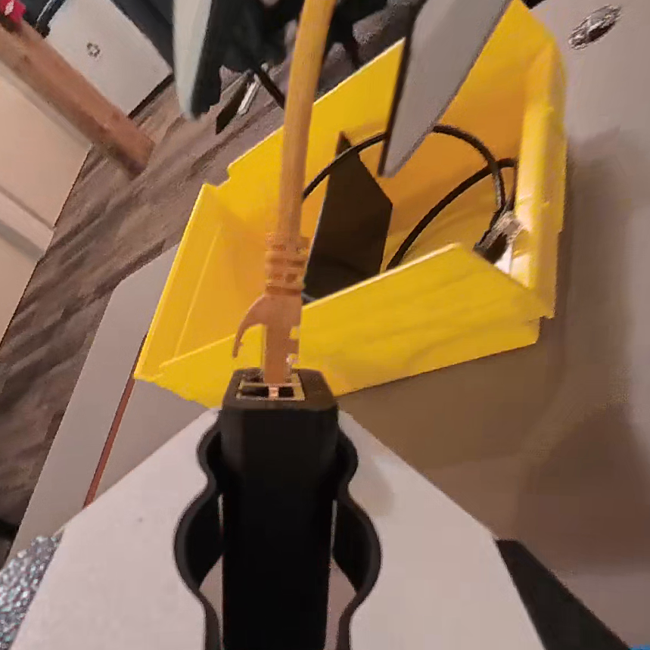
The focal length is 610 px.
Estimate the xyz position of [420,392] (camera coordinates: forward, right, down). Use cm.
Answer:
(41.5, 6.1, 5.0)

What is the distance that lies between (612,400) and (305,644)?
10.49 inches

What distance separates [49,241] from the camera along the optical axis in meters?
4.711

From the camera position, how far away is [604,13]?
1.747ft

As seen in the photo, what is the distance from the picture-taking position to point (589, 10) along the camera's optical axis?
54.9 centimetres

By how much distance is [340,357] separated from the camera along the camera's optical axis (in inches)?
16.42

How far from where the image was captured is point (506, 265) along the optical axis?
1.220 ft

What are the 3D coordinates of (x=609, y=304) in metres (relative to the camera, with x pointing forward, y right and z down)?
(0.367, 0.155, -0.004)

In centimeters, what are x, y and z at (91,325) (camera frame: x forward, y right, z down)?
(309.0, -119.5, 3.7)

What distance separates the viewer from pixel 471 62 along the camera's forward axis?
154 millimetres

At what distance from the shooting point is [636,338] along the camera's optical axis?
13.45 inches

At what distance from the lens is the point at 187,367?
436 mm

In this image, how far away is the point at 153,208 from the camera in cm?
339.4
